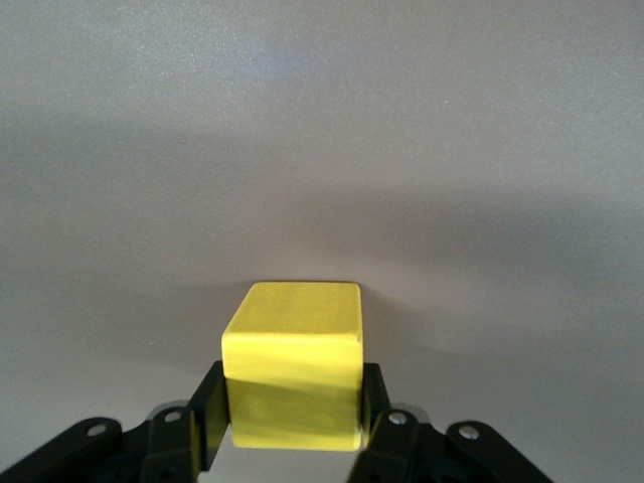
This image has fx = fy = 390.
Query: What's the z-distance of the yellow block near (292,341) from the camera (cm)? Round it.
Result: 13cm
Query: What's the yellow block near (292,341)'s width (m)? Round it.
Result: 0.05m
